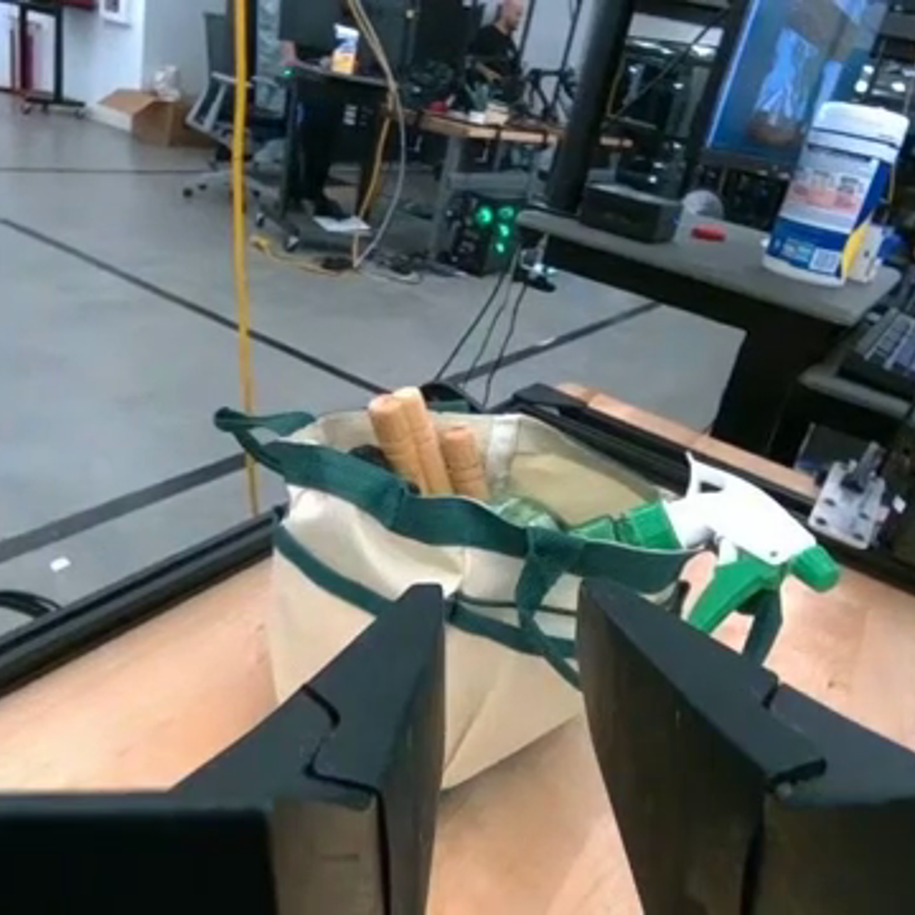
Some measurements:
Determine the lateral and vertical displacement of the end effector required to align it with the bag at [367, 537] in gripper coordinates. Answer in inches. 1.4 to the left, then 3.5 down
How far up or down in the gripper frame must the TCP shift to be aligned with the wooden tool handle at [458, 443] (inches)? 3.1 down
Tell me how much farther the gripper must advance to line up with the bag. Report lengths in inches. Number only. 8.5
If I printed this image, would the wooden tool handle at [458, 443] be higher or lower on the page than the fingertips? higher
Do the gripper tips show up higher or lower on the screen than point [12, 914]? higher
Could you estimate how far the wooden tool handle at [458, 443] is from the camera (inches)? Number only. 16.8
